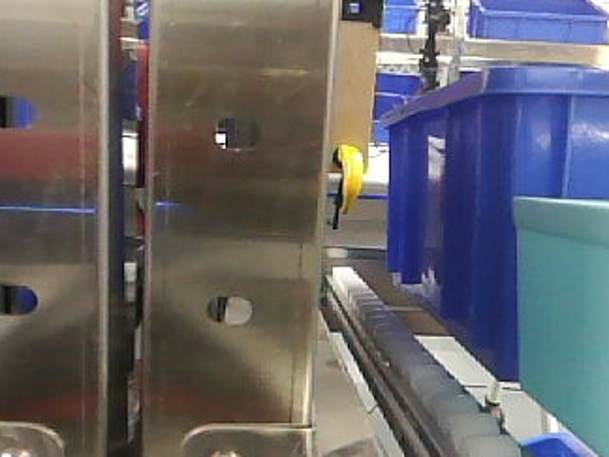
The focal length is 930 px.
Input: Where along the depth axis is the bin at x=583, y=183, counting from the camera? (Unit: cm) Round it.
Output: roughly 50cm
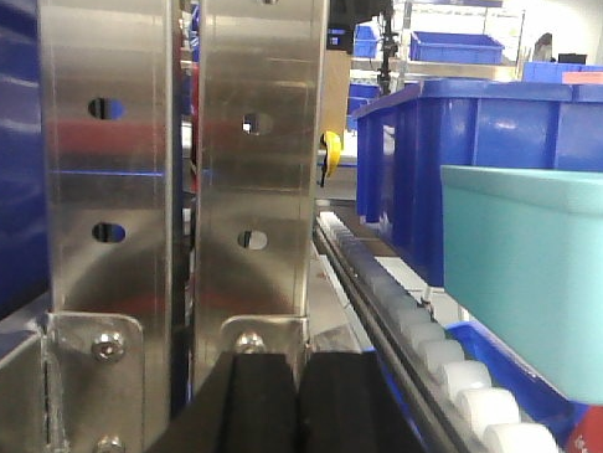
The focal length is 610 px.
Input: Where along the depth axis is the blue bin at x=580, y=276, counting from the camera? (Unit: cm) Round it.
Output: roughly 30cm
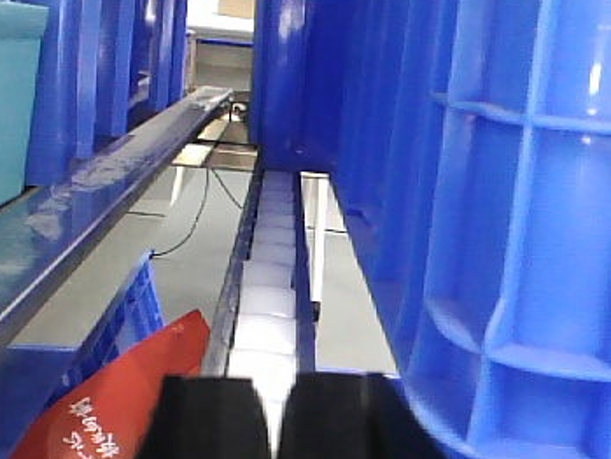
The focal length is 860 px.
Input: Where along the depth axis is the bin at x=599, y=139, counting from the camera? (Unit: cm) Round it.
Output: roughly 19cm
